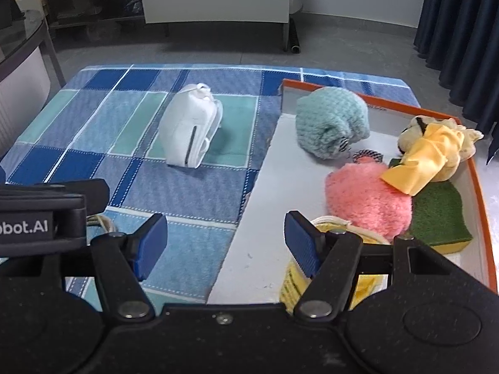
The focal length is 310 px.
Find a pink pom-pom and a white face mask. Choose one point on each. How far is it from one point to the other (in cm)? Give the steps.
Pink pom-pom: at (367, 197), depth ≈ 21.6 cm
White face mask: at (190, 128), depth ≈ 32.3 cm
Offset in the image plane ≈ 15.4 cm
Depth offset = 32.3 − 21.6 = 10.7 cm
Total distance = √(offset in the image plane² + depth offset²) = √(15.4² + 10.7²) = 18.8 cm
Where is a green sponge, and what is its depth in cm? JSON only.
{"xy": [440, 214], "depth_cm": 22.8}
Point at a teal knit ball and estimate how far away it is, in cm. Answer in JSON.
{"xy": [331, 120], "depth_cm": 28.4}
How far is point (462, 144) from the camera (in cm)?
23.9
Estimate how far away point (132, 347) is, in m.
0.045
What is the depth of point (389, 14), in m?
1.450
